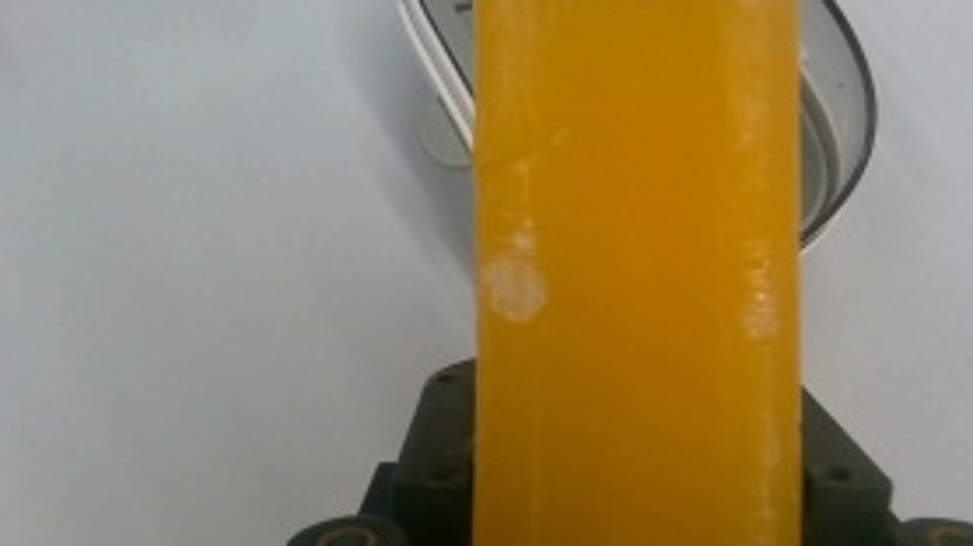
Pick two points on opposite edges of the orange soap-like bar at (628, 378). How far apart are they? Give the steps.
True span: about 3.0 cm
Endpoints: (477, 378), (796, 378)
Span in the image = 796 - 477 = 319 px
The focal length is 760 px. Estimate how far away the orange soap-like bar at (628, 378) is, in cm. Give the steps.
Distance = focal length * true span / span in the image = 760 * 3.0 / 319 = 7.1 cm
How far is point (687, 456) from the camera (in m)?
0.070
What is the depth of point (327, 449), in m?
0.212
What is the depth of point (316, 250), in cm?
22.2
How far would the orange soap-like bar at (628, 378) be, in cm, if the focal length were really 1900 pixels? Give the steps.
Distance = focal length * true span / span in the image = 1900 * 3.0 / 319 = 17.9 cm
